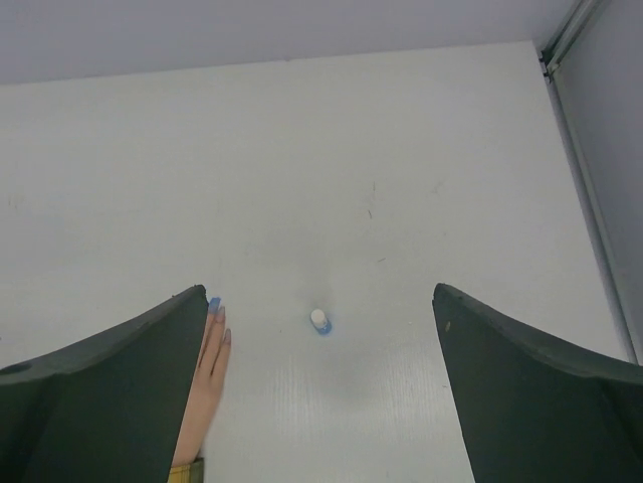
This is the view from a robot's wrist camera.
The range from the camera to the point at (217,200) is 56.9cm.
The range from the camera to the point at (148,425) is 10.0cm.
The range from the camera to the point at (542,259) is 51.4cm.
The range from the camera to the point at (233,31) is 58.6cm.
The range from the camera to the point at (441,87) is 60.7cm.
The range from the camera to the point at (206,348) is 48.7cm.
